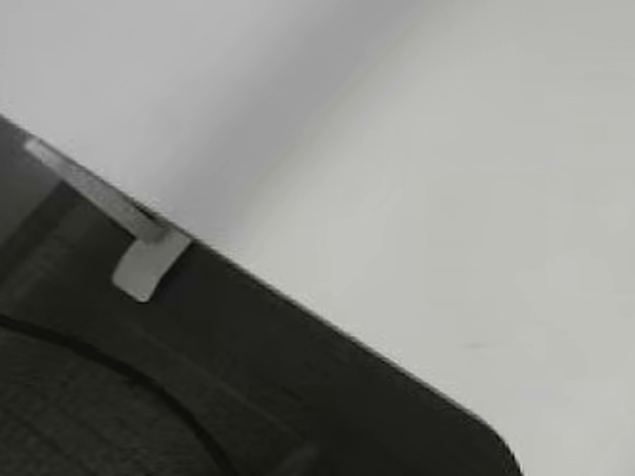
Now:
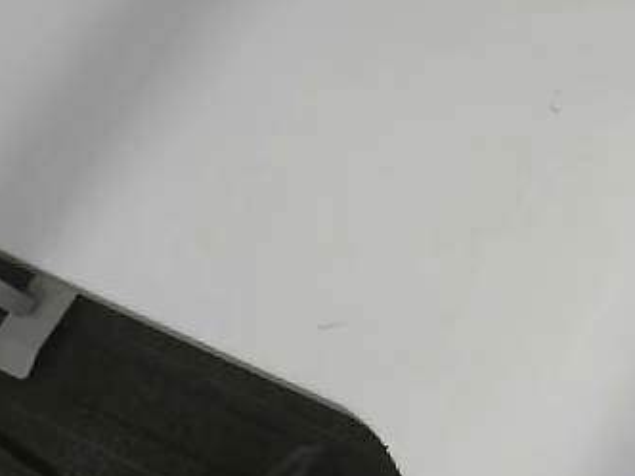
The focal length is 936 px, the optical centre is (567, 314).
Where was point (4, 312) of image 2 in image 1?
[133, 237]
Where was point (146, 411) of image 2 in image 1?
[252, 347]
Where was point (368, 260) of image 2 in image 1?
[513, 287]
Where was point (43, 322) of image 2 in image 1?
[166, 252]
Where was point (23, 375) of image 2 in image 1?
[145, 298]
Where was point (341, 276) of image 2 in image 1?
[487, 299]
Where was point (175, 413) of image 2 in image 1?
[278, 352]
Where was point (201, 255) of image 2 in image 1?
[364, 263]
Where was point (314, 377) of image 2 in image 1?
[455, 391]
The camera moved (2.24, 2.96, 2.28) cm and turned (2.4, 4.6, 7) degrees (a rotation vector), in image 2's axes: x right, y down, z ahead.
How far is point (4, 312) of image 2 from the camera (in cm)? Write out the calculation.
Same point in image 1: (133, 237)
Lens distortion: too large to triangulate
Depth ≈ 123.0 cm
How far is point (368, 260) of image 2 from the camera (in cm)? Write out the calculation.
Same point in image 1: (513, 287)
Lens distortion: small
With the camera's turn undone = (513, 287) rotated by (-2.4, -4.6, -7) degrees = (437, 338)
Parallax in y = 338 - 260 = 78 px
Pixels from centre = 338 - 314 = 24 px
Depth = (focal length * move down - pixels from centre * move ahead) / parallax = (936 * 2.96 - 24 * 2.28) / 78 = (2770.56 - 54.72) / 78 = 2715.84 / 78 = 34.8 cm
